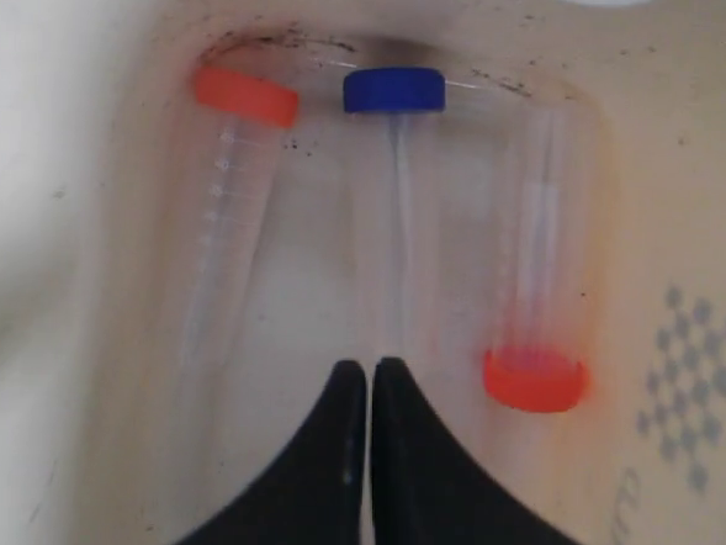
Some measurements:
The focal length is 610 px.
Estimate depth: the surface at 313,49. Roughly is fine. It's 21 cm away.
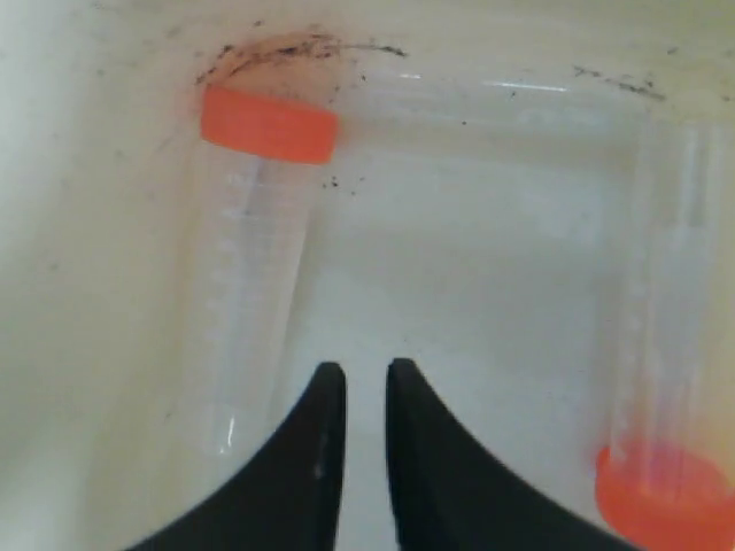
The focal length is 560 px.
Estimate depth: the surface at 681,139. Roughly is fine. It's 15 cm away.
